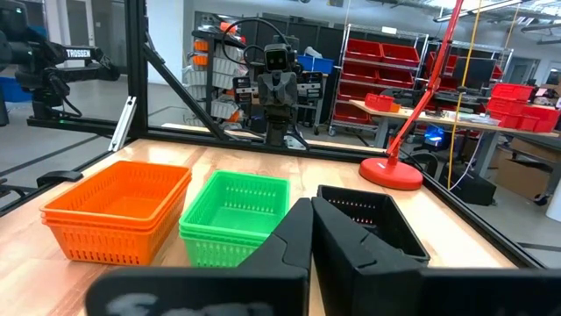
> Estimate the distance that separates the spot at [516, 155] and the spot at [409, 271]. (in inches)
128.1 in
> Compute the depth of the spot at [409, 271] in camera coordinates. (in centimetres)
4.0 cm
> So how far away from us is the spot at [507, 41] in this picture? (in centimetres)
335.8 cm
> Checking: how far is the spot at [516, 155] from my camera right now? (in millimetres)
2537 mm
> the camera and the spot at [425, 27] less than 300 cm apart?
no
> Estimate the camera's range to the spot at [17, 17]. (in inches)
24.6 in
